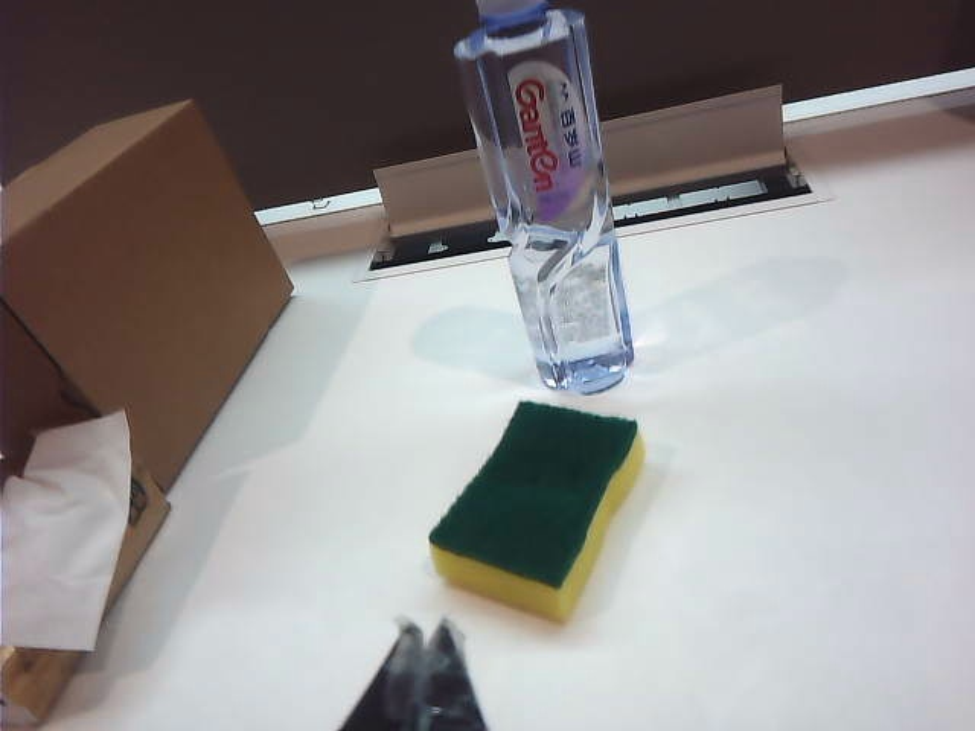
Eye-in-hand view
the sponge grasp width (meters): 0.069
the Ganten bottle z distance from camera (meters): 0.341
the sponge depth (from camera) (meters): 0.325
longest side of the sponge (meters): 0.106
